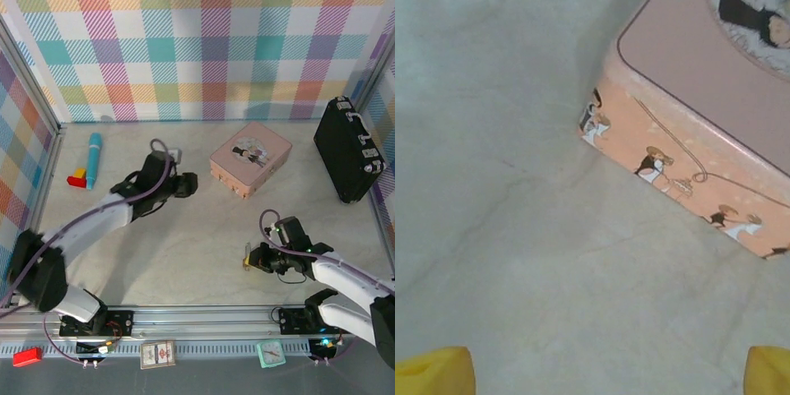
**Question:** Where's the pink tin @ <782, 100> relative to the claw, left or right?
a. left
b. right
**Answer:** b

**Question:** From the tips of the fingers, how far forward along the approach axis is the pink tin @ <782, 100>?
a. 5in
b. 17in
c. 11in
d. 8in
**Answer:** d

